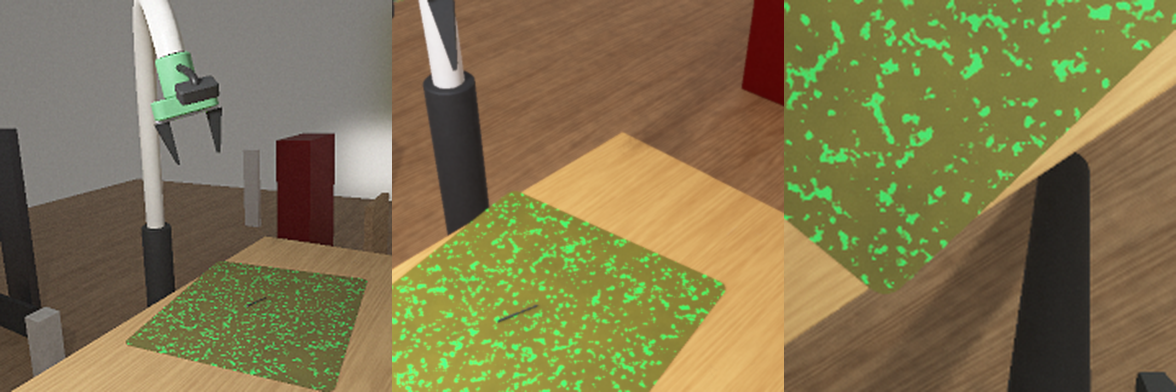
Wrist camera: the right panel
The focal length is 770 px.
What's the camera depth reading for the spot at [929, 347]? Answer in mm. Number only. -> 1587
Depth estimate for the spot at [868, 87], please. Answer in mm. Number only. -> 420
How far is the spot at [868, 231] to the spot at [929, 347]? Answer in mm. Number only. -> 1164
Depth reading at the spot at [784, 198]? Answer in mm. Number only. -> 458
